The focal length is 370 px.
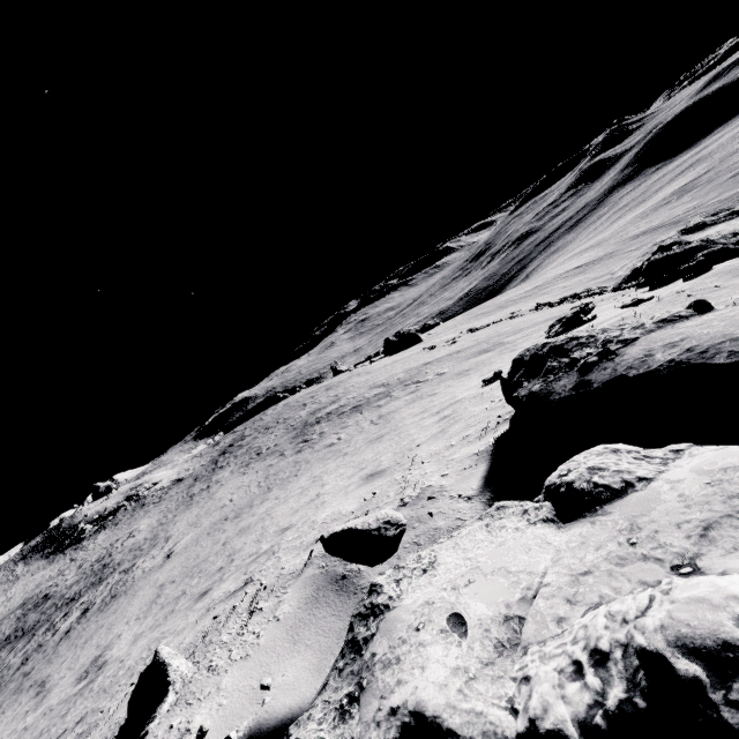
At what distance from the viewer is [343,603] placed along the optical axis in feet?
9.16

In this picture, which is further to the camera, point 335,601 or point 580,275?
point 580,275

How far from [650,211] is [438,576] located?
8120 centimetres

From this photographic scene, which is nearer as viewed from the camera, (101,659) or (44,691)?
(101,659)

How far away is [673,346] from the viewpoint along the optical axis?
2244 millimetres

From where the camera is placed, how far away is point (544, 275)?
6153 cm

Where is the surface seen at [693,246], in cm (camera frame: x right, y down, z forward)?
(885, -336, 1009)

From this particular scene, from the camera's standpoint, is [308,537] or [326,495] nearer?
[308,537]

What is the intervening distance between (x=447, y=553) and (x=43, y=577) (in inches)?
2286

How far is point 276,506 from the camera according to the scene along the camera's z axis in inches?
446

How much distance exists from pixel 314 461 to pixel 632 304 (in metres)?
12.2

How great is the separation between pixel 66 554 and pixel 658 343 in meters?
62.5

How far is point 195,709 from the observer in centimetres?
241

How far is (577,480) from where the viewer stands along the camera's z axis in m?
1.40

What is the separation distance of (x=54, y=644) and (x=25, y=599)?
31603 mm

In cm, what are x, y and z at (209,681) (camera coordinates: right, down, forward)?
(-114, 223, 264)

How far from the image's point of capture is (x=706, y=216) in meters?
32.4

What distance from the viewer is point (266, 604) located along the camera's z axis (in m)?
3.46

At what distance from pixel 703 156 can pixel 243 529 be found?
359 feet

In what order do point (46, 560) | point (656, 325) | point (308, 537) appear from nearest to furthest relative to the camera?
point (656, 325), point (308, 537), point (46, 560)

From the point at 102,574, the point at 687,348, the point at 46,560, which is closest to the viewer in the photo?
the point at 687,348

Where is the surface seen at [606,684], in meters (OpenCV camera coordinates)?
(0.40, 0.53, 0.63)

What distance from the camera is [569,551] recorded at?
44.0 inches
